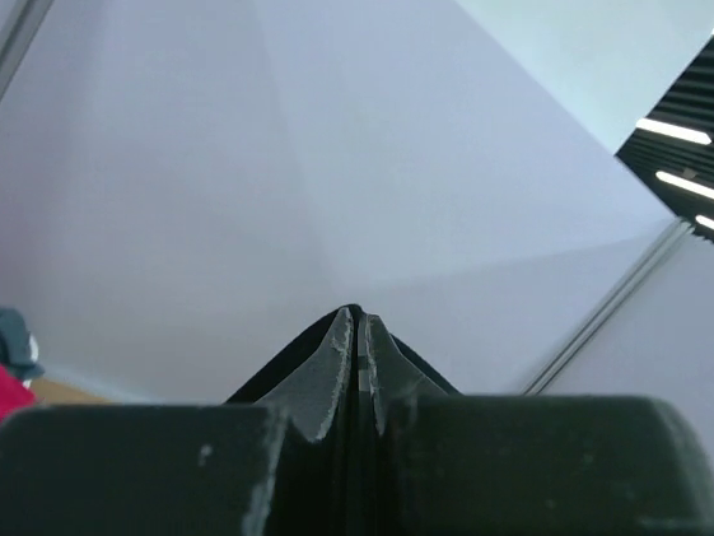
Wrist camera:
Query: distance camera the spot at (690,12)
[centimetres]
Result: 98.8 centimetres.
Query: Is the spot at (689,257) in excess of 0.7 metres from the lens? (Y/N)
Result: Y
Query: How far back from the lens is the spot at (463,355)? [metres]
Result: The spot at (463,355) sits about 1.120 metres away.
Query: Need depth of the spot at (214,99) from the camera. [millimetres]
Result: It's roughly 787 millimetres from the lens.
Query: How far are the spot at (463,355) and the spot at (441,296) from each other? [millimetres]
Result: Looks like 173 millimetres.
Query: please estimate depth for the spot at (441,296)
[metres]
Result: Roughly 1.039 metres from the viewpoint.
